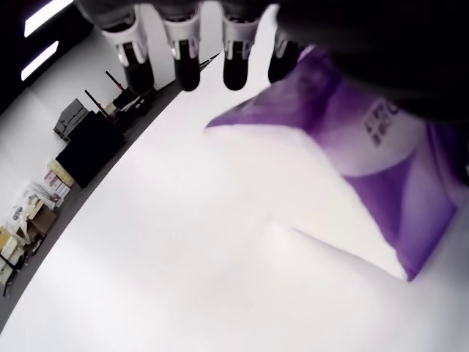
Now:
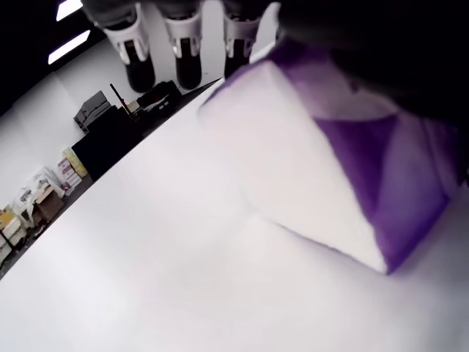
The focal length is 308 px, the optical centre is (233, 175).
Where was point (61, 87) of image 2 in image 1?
[37, 101]
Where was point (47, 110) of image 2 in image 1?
[27, 126]
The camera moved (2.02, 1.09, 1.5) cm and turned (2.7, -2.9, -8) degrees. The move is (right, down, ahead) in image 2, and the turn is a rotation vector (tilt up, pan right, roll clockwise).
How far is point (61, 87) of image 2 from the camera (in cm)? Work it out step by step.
In image 1: (37, 101)
Lens distortion: too large to triangulate
Depth by eye ≈ 419.5 cm
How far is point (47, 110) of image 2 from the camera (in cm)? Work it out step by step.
In image 1: (27, 126)
Lens distortion: too large to triangulate
Depth by eye ≈ 409.5 cm
